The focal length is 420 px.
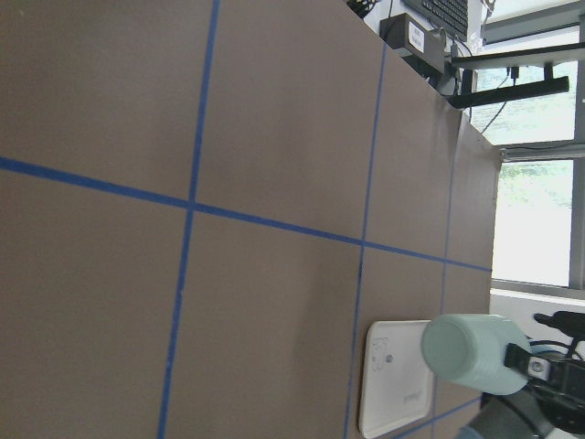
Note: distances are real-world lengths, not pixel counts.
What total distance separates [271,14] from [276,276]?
1.243ft

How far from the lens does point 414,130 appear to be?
951mm

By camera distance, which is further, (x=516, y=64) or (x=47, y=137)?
(x=516, y=64)

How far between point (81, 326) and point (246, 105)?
33.8 cm

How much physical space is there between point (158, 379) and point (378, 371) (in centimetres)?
50.7

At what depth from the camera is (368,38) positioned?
0.796 m

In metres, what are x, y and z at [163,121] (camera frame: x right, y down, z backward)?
(-0.148, -0.114, -0.484)

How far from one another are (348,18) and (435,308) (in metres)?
0.707

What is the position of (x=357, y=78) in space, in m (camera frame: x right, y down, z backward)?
(0.119, -0.261, -0.775)

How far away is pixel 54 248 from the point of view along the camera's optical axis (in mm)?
404

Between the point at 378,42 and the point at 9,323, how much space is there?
75.4 cm

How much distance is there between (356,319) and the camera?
800 mm

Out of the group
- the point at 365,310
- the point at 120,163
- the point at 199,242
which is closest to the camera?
the point at 120,163

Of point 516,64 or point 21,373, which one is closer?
point 21,373

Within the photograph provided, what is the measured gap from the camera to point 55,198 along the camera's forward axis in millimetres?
403

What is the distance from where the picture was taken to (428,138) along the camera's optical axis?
1.005 m

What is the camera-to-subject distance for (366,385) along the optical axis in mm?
824

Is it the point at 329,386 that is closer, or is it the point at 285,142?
the point at 285,142

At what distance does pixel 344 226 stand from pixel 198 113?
0.347m

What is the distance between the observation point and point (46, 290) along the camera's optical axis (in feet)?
1.313

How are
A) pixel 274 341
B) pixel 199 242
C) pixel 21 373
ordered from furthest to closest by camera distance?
pixel 274 341, pixel 199 242, pixel 21 373

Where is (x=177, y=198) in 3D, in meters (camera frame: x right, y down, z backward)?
(-0.136, -0.027, -0.503)

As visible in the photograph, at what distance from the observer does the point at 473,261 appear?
1.263 m
